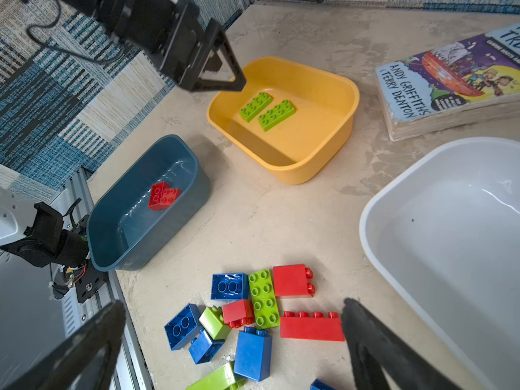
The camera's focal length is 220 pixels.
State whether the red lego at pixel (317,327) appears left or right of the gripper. Right
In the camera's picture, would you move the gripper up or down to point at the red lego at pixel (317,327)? Down
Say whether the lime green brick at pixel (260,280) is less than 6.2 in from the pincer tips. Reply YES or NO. NO
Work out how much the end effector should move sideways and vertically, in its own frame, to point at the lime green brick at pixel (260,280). Right: 1.4 in; down: 5.9 in
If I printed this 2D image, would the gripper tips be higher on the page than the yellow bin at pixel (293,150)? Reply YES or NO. NO
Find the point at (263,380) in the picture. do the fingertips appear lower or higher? Higher
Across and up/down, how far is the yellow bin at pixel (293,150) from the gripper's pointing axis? Right: 4.0 in; down: 1.1 in
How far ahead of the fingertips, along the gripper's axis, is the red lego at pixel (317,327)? 3.6 in
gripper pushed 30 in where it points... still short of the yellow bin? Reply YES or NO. NO
